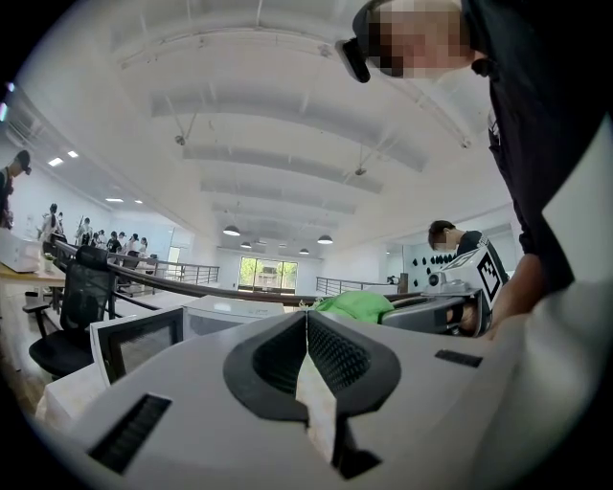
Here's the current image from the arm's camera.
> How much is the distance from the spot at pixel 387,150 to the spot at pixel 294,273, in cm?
555.5
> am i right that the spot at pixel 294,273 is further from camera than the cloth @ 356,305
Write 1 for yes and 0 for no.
1
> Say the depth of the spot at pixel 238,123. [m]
2.046
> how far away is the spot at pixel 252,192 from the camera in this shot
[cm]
401.3
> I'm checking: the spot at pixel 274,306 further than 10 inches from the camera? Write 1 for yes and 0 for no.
1
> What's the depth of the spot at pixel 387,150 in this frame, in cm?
223.2
